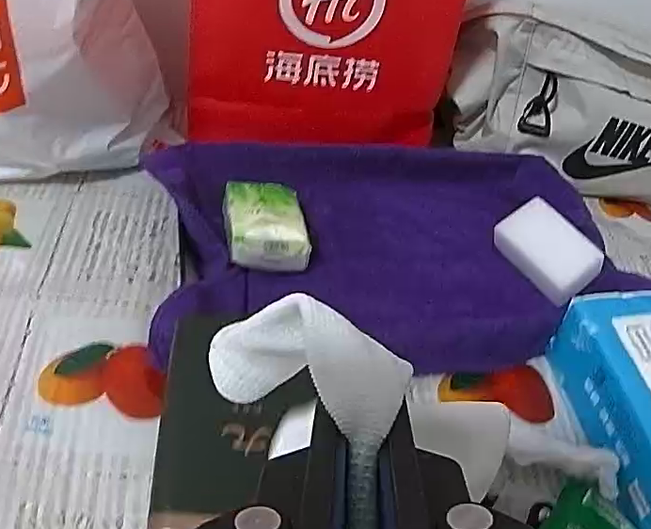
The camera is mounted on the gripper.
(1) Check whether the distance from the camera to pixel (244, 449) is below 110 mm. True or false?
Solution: False.
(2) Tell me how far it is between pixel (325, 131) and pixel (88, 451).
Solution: 341 mm.
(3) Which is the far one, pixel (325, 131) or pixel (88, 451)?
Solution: Pixel (325, 131).
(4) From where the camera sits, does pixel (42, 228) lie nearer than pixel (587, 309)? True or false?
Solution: False.
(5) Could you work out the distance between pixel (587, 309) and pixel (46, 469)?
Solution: 338 mm.
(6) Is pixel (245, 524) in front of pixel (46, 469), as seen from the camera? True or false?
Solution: True.
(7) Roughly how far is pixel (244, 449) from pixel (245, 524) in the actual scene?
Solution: 170 mm.
